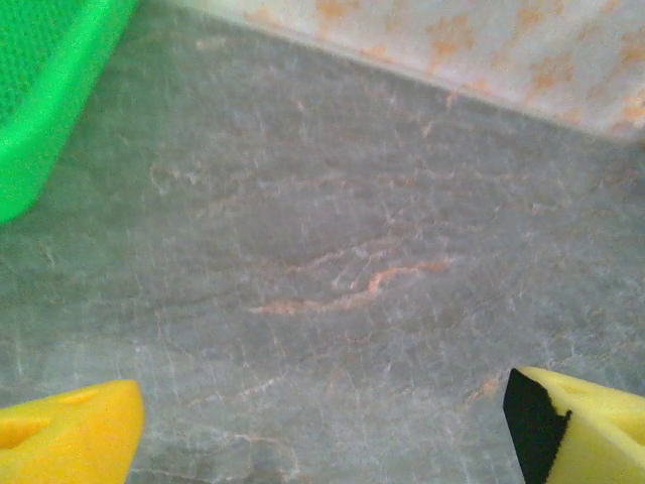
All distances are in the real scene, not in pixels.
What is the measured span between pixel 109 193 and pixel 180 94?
4.70 inches

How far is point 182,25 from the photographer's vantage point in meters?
0.394

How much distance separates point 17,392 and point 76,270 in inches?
2.93

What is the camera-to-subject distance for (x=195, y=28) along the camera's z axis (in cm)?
39.8

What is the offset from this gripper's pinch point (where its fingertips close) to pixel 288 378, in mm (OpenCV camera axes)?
(-20, 52, 161)

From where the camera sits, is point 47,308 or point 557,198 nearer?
point 47,308

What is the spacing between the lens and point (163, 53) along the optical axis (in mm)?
367

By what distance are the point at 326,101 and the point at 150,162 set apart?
18.4 cm

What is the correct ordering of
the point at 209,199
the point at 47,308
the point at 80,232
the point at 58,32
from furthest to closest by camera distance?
the point at 58,32 > the point at 209,199 > the point at 80,232 > the point at 47,308

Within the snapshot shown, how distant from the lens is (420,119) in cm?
42.5

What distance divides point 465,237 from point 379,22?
273mm

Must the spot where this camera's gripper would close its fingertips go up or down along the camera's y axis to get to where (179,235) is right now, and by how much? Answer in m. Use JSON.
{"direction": "up", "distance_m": 0.040}

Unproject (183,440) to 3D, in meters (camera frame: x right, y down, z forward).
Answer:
(-0.075, 0.111, 0.222)

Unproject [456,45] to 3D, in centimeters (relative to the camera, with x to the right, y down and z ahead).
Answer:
(16.6, -23.5, 47.0)

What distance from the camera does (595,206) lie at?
0.437m

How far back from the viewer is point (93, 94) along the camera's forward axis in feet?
1.056

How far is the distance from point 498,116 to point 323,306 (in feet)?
1.128

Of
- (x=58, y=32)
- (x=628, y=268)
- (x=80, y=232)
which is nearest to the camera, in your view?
(x=80, y=232)

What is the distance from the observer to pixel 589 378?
31.8 centimetres

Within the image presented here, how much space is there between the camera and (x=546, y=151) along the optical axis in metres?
0.462

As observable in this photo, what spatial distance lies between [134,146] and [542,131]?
0.459 metres

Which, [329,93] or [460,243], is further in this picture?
[329,93]

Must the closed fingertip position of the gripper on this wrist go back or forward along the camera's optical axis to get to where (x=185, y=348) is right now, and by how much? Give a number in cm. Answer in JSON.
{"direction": "forward", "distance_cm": 15.3}

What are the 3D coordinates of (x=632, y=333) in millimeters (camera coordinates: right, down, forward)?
(286, 82, 357)

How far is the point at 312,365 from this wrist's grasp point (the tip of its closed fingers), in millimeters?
176

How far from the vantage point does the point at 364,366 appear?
27.2 cm

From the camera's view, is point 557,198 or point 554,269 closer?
point 554,269
